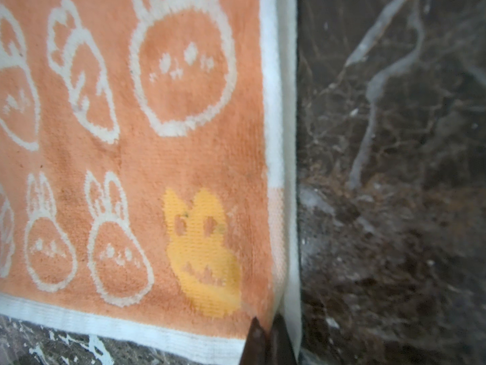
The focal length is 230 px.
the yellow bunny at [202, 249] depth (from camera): 10.2 centimetres.
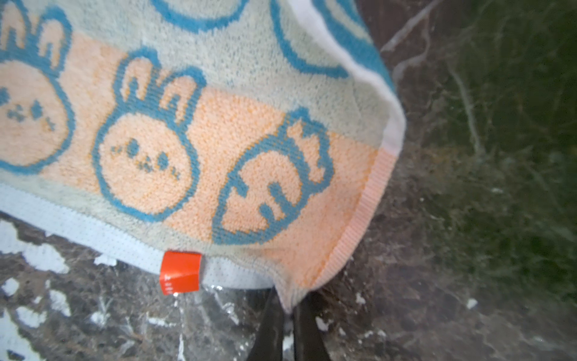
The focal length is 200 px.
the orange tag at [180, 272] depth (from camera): 8.6 centimetres.
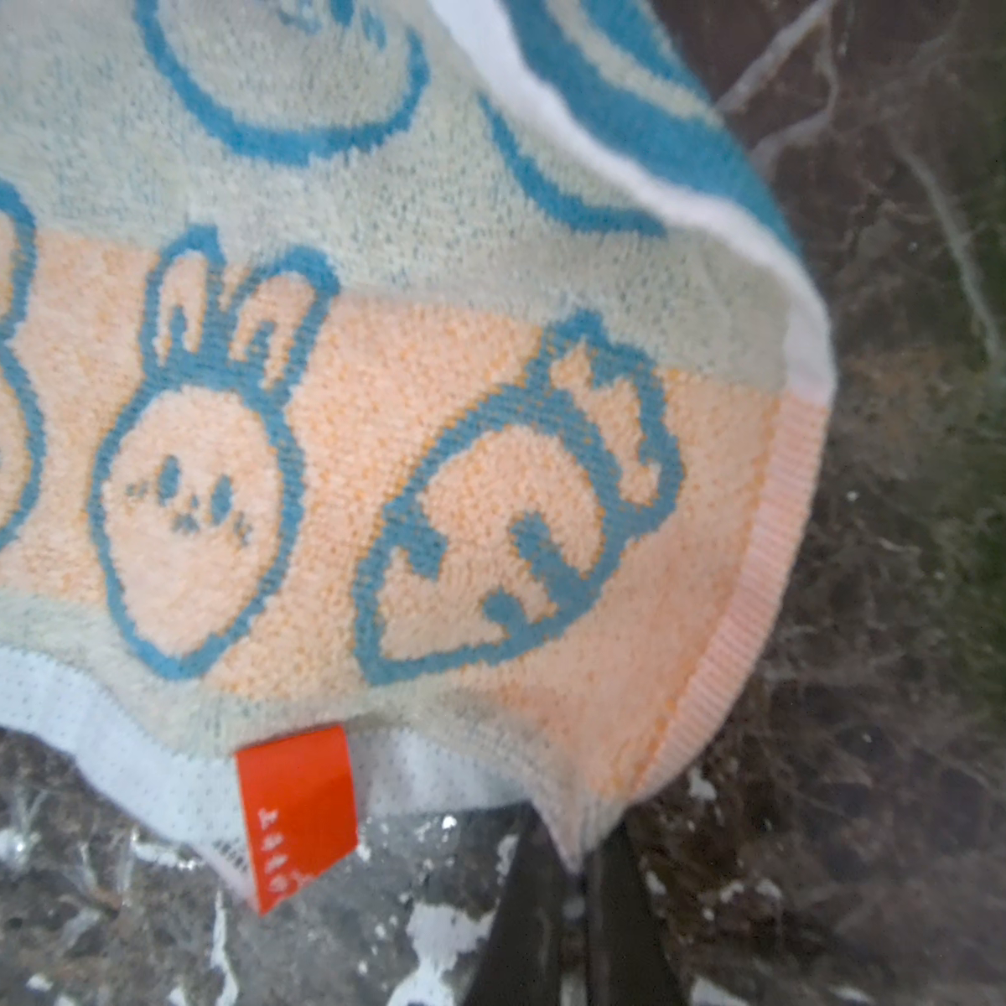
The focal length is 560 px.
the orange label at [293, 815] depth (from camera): 9.1 centimetres.
